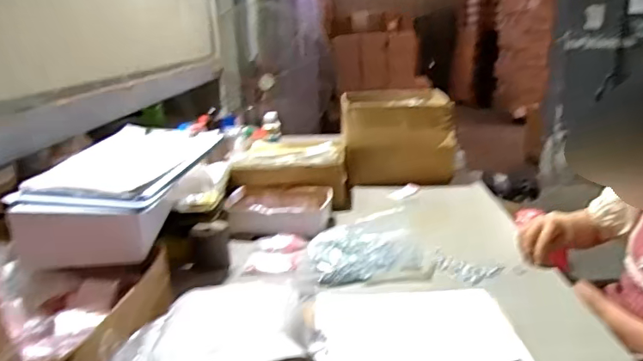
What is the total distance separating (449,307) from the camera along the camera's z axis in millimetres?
853

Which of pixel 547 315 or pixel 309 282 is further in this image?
pixel 309 282

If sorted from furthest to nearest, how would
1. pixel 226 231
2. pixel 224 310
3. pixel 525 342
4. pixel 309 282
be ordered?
pixel 226 231, pixel 309 282, pixel 525 342, pixel 224 310

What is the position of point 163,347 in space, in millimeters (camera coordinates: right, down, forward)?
(-176, 187, 559)

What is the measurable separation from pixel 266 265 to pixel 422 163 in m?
0.705

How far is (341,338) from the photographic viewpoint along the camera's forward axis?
782 millimetres

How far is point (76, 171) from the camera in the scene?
96.1 centimetres

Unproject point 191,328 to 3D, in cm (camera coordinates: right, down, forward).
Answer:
(-15.4, 17.5, 59.1)

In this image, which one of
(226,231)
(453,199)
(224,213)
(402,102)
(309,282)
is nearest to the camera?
(309,282)

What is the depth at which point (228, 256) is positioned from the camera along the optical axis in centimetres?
111.3

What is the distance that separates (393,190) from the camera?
1544 millimetres

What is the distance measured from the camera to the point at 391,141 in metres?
1.569

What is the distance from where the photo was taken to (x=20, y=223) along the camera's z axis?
0.836 meters

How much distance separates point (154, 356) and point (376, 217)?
621 mm

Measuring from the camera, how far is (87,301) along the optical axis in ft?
2.557

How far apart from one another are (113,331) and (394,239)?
0.588 meters

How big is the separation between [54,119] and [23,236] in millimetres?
630

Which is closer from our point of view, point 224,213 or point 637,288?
point 637,288

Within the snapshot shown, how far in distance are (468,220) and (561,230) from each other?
331mm

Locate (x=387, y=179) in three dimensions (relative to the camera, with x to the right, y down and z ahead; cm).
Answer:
(21.0, -0.4, 159.8)

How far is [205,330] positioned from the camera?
59.1 centimetres

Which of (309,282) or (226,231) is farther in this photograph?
(226,231)

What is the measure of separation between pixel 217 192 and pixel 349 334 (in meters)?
0.566
